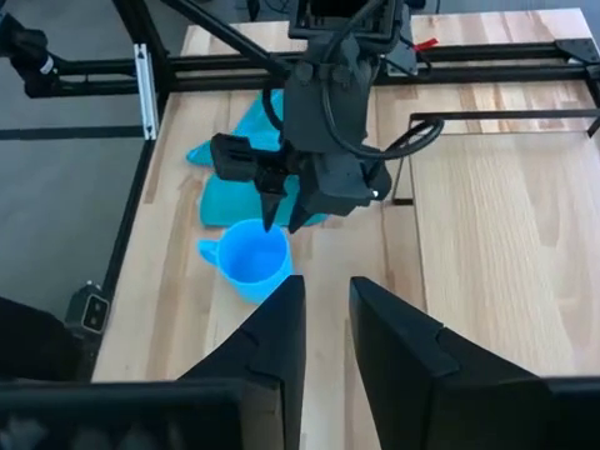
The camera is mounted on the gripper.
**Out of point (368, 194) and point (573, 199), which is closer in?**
It's point (368, 194).

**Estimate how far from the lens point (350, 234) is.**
It's roughly 58.7 cm from the lens.

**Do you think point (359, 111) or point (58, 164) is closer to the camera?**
The nearer one is point (359, 111).

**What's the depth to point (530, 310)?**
That's 36.7 cm.

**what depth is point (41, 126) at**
201.4 cm or so.

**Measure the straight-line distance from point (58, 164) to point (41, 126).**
Around 29.4 cm.

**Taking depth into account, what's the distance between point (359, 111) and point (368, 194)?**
approx 7.6 cm

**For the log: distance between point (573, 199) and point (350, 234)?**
About 27.1 cm, straight-line.

